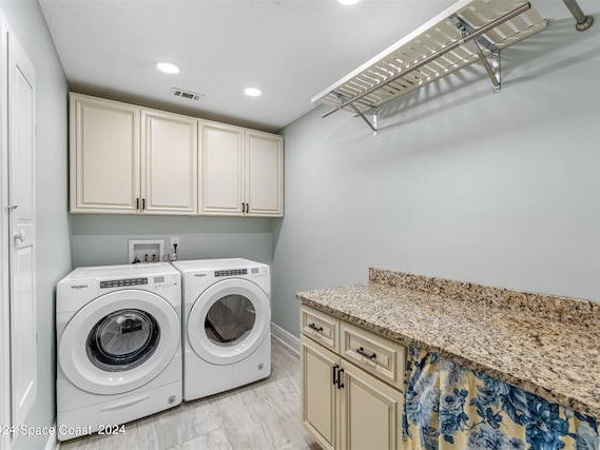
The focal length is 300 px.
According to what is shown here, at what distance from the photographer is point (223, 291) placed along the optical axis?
2.28m

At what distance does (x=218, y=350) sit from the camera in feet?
7.51

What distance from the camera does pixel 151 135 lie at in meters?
2.51

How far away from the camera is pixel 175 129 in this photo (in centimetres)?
262

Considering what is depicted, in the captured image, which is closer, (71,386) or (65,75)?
(71,386)

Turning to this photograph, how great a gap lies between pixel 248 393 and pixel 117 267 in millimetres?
1445

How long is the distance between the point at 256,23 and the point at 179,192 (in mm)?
1567

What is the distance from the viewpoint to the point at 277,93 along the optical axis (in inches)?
93.6

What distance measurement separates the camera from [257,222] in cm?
341

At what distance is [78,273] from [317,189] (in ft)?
6.20

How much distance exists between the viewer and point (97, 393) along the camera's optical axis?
1.89 meters

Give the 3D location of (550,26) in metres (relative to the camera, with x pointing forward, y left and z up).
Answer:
(1.16, -1.03, 0.81)

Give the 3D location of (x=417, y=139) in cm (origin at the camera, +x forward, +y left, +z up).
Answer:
(175, -71, 52)

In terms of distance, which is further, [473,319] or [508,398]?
[473,319]

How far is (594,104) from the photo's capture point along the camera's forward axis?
1051 millimetres

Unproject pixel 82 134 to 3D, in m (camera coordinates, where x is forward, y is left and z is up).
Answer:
(2.26, 1.59, 0.67)

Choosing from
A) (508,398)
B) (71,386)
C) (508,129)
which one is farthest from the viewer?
(71,386)

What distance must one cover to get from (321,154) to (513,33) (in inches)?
62.3

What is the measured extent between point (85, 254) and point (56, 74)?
4.54 ft

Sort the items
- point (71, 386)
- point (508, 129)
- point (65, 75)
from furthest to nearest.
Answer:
1. point (65, 75)
2. point (71, 386)
3. point (508, 129)

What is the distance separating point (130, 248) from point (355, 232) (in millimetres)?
2026

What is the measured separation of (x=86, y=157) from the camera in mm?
2281

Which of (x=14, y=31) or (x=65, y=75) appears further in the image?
(x=65, y=75)
